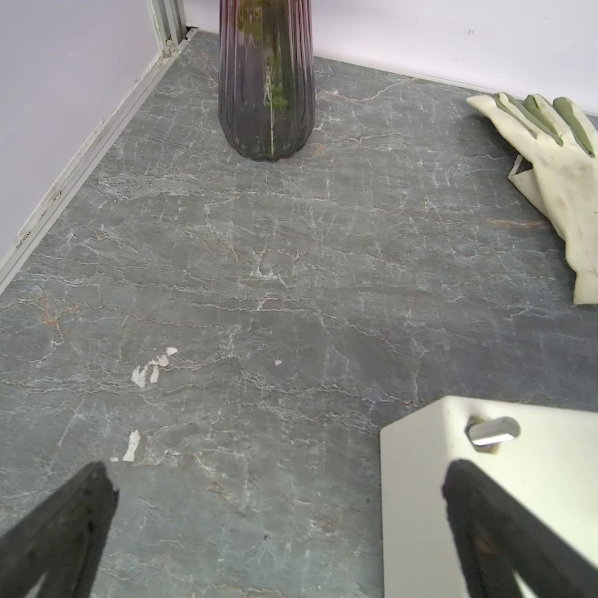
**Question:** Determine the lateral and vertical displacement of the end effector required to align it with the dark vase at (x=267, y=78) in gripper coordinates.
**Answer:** left: 0.003 metres / up: 0.108 metres

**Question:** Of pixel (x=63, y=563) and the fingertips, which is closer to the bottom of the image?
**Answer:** pixel (x=63, y=563)

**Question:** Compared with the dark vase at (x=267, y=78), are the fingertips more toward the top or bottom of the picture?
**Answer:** bottom

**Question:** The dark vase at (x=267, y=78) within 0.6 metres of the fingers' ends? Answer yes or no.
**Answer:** yes

